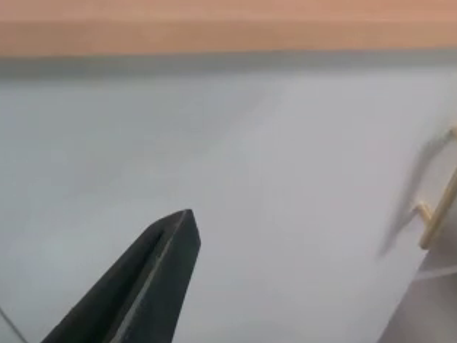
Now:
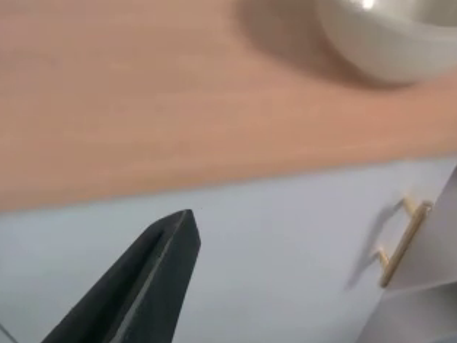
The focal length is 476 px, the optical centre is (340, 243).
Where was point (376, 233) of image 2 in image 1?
[417, 179]
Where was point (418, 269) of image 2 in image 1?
[454, 251]
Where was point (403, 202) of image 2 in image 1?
[454, 133]
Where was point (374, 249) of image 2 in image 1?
[414, 202]
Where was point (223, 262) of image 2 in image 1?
[236, 199]
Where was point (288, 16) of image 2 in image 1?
out of view
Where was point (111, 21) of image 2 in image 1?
out of view
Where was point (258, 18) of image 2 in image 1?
out of view
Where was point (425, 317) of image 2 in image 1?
out of view
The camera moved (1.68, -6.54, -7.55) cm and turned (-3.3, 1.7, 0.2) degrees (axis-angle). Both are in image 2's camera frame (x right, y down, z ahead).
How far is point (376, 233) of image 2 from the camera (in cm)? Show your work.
Match in image 1: (417, 179)
Lens distortion: small
Corrected for the turn = (417, 179) rotated by (3.3, -1.7, -0.2) degrees = (403, 151)
Shift in y = 151 − 233 = -82 px
Pixels from centre = 151 − 243 = -92 px
Depth = (focal length × move down − pixels from centre × move ahead) ÷ shift = (476 × (-6.54) − (-92) × (-7.55)) ÷ (-82) = (-3113.04 − 694.6) ÷ (-82) = -3807.64 ÷ (-82) = 46.4 cm
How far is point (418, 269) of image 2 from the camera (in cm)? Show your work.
Match in image 1: (454, 251)
Lens distortion: small
Corrected for the turn = (454, 251) rotated by (3.3, -1.7, -0.2) degrees = (439, 223)
Shift in y = 223 − 269 = -46 px
Pixels from centre = 223 − 243 = -20 px
Depth = (focal length × move down − pixels from centre × move ahead) ÷ shift = (476 × (-6.54) − (-20) × (-7.55)) ÷ (-46) = (-3113.04 − 151) ÷ (-46) = -3264.04 ÷ (-46) = 71.0 cm
